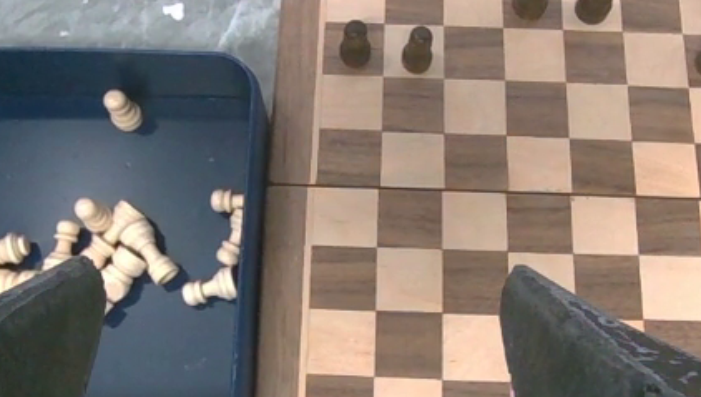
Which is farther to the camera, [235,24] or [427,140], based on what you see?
[235,24]

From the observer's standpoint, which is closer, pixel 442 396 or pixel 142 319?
pixel 442 396

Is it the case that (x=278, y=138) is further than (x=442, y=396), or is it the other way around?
(x=278, y=138)

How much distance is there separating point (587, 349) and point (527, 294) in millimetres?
31

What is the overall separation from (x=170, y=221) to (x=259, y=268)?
2.38 inches

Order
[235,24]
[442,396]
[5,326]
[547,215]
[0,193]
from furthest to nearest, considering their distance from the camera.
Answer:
[235,24] > [0,193] > [547,215] > [442,396] > [5,326]

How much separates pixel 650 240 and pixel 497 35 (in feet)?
0.412

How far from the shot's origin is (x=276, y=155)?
1.155ft

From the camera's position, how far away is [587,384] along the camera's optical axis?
0.101m

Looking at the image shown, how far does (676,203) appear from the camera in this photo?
34.6cm

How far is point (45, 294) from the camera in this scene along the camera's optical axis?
0.118 metres

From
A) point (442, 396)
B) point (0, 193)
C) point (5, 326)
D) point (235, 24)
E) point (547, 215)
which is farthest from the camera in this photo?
point (235, 24)

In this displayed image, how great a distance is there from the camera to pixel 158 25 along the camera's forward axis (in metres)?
0.399

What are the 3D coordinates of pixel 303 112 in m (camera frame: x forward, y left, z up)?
(0.358, 0.024, 0.043)

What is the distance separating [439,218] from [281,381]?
0.346 feet

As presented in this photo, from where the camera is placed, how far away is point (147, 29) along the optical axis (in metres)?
0.398

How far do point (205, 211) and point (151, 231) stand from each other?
2.9cm

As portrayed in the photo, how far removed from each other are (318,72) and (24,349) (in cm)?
27.2

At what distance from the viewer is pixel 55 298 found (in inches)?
4.82

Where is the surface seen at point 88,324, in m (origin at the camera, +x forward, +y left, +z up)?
(0.139, 0.051, -0.025)

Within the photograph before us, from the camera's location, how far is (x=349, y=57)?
14.09 inches

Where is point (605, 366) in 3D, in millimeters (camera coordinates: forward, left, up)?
(95, -33, -22)

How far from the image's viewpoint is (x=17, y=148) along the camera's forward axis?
0.378 meters
